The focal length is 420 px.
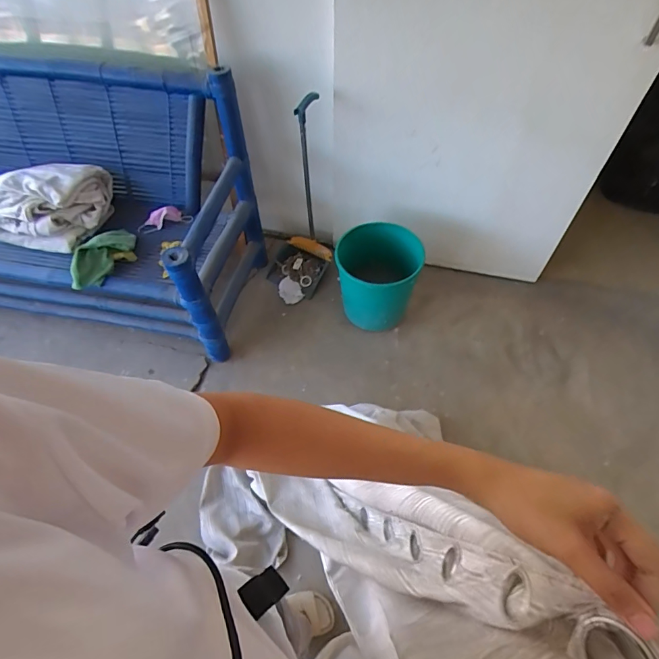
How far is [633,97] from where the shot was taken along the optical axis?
1.312 m

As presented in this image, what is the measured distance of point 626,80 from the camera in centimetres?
129.3

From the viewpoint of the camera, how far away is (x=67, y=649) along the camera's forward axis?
0.547ft

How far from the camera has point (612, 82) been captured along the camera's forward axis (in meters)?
1.333

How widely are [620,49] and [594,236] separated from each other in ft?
3.275

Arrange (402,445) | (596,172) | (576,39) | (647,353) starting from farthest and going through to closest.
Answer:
(647,353), (596,172), (576,39), (402,445)

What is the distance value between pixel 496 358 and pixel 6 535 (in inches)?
71.46

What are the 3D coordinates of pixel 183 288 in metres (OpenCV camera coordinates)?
(-0.498, -0.139, 1.420)

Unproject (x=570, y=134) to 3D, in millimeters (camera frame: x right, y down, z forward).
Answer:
(857, -694, 1481)

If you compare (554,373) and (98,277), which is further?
(554,373)

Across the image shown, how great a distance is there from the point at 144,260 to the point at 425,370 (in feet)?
3.943

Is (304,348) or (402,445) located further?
(304,348)

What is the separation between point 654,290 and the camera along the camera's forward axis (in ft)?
6.234

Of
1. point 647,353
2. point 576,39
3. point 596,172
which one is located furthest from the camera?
point 647,353

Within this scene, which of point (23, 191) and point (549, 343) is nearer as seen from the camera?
point (23, 191)

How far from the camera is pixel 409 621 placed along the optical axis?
0.598 metres

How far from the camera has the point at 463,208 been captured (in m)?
1.788

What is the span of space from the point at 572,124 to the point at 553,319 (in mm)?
786

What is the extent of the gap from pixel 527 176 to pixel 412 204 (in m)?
0.460

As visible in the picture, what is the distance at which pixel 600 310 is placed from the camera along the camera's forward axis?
1.840 m

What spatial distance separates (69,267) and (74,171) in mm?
426

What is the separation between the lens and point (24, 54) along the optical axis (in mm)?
1482

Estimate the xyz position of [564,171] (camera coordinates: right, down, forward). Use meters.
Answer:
(0.884, -0.593, 1.568)
